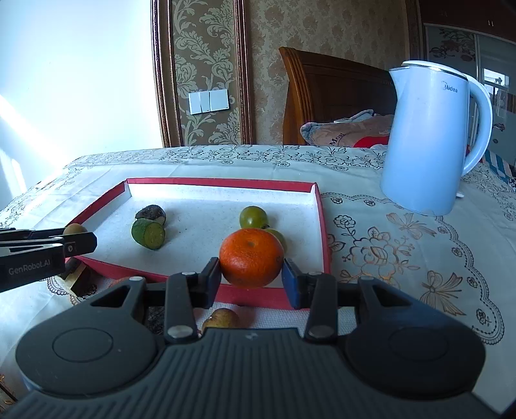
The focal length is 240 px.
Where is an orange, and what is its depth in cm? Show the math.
Position in the image: (251, 253)
Endpoints: (219, 259), (283, 256)
Span in the image = sqrt((283 - 219)**2 + (259 - 256)**2) = 64 px
Physical span ~ 3.7 cm
Distance = focal length * physical span / span in the image = 240 * 3.7 / 64 = 13.9 cm
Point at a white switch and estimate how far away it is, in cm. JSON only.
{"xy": [219, 102], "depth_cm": 94.6}
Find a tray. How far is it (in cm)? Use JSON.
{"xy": [203, 208], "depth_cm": 34.2}
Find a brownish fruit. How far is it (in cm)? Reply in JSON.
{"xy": [223, 317], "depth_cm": 16.4}
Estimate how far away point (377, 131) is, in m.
1.13
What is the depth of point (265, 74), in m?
1.07
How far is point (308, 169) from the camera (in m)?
0.46
